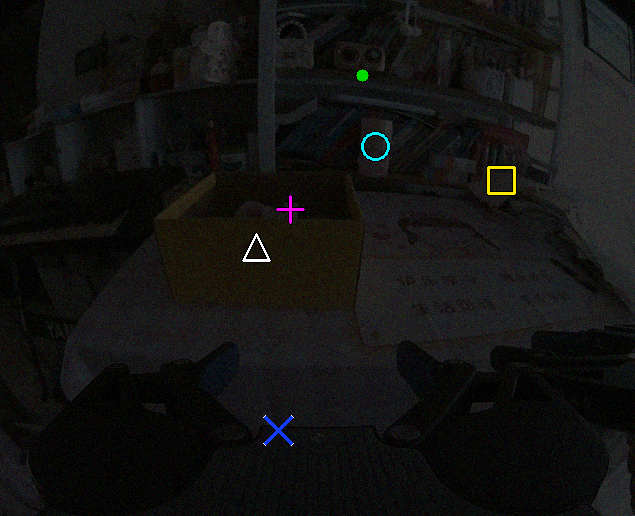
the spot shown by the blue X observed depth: 60 mm
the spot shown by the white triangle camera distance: 316 mm
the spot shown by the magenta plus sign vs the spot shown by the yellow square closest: the spot shown by the magenta plus sign
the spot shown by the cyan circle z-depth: 739 mm
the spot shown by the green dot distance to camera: 636 mm
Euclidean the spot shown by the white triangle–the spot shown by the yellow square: 765 mm
